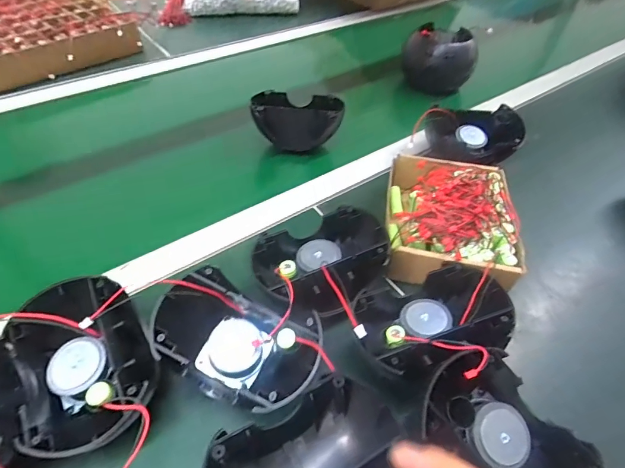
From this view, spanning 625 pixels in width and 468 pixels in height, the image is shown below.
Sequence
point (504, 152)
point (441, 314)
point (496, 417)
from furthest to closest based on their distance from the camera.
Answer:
1. point (504, 152)
2. point (441, 314)
3. point (496, 417)

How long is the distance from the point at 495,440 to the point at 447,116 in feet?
1.35

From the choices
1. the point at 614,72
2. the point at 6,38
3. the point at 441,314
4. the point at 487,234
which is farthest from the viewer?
the point at 614,72

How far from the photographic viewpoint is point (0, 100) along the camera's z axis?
0.63 metres

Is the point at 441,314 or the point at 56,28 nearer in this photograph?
the point at 441,314

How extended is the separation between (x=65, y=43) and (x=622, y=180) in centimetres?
108.7

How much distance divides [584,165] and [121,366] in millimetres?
1023

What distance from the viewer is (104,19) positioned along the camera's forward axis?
745 mm

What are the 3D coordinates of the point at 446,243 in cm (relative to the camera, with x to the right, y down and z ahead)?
(13.5, 1.0, 39.2)

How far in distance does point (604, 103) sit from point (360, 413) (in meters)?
0.88

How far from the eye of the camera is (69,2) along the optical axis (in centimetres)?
80.5

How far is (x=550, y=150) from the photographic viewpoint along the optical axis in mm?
1024

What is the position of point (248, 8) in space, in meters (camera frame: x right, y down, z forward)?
(-0.149, -0.529, 0.913)

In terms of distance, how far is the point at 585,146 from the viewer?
0.88 m

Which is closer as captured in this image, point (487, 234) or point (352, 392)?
point (352, 392)

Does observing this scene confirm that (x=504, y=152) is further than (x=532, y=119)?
No

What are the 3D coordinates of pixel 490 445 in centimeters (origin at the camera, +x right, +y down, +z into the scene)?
(12.6, 15.0, 27.7)

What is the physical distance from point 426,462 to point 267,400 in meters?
0.12

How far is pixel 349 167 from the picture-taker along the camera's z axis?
54.8 cm

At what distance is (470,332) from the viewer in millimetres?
316

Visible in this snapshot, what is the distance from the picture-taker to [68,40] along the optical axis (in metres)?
0.68

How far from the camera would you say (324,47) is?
1005 mm

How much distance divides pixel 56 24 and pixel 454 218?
78.7 centimetres
